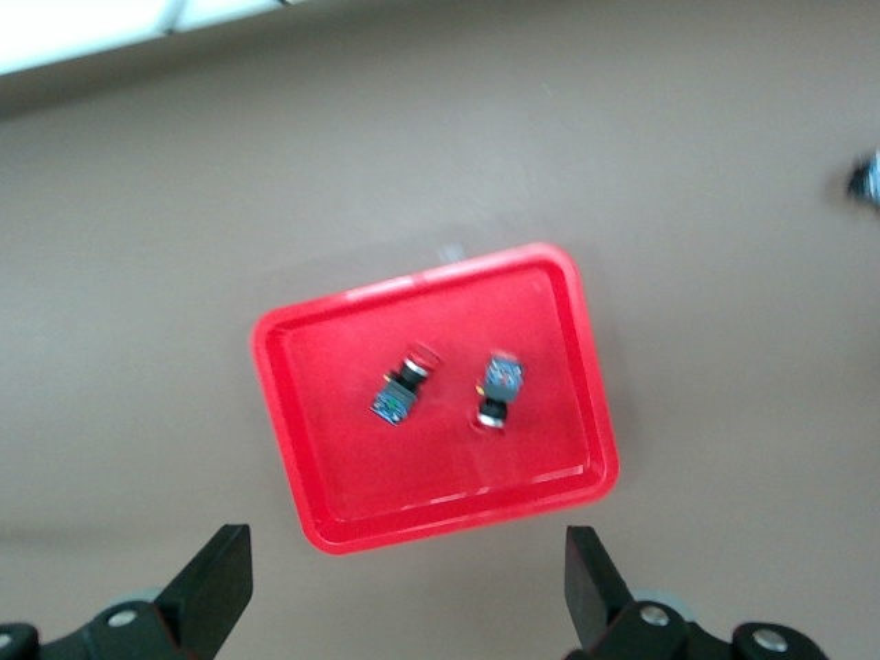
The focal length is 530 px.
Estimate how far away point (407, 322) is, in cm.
55.0
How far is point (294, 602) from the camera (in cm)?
59.0
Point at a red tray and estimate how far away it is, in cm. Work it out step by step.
Location: (374, 484)
Edge pixels: (278, 439), (597, 364)
Span in the image = sqrt((597 - 278)^2 + (439 - 364)^2) = 328 px
Real span ≈ 33.1 cm
Depth = focal length * real span / span in the image = 530 * 33.1 / 328 = 53.5 cm
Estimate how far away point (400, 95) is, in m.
0.526
